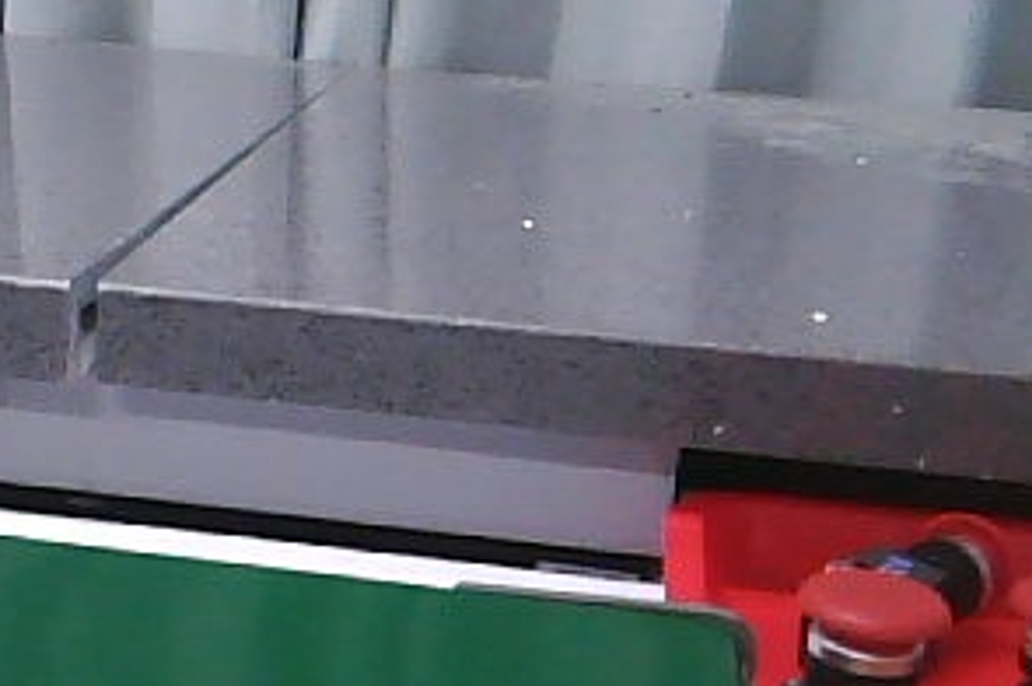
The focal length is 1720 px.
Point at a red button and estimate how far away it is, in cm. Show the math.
Pixel: (869, 610)
Opposite edges: (798, 600), (950, 622)
Apparent size = sqrt((950 - 798)^2 + (622 - 600)^2) = 154 px
Actual size ≈ 3.8 cm
Distance from the camera = focal length * actual size / apparent size = 1720 * 3.8 / 154 = 42.4 cm
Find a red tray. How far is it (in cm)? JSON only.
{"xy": [736, 544], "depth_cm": 63.0}
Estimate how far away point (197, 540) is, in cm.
66.3
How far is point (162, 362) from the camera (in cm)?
63.8
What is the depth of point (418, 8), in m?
1.192
